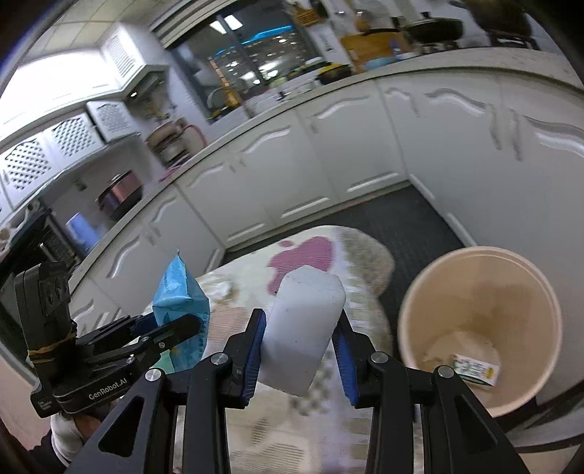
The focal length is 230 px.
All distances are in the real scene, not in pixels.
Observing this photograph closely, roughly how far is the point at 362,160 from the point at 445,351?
1.121 m

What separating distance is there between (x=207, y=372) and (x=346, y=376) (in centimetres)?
5.3

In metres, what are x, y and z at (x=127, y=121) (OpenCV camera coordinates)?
(-1.251, -1.039, 1.106)

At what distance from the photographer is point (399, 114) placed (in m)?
0.829

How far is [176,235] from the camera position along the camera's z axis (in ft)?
4.091

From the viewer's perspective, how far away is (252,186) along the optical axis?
1.348m

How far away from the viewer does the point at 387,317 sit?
0.770 meters

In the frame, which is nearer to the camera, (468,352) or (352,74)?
(468,352)

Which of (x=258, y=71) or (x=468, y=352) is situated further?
(x=258, y=71)

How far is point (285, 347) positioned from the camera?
0.100m

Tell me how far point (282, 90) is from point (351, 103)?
65.7 cm

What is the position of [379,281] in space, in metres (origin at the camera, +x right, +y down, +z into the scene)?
(0.203, 0.054, 0.508)

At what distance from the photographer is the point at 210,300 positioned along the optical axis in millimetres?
400

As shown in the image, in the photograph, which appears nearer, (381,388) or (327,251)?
(381,388)

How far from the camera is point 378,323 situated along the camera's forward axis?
265mm

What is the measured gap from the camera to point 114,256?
802mm

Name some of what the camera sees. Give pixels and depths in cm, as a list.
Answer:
- beige waste bin (482, 328): 35.7 cm
- white foam block (303, 330): 10.0 cm
- small wrapper (473, 368): 31.6 cm

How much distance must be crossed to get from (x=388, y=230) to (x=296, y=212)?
61.6cm
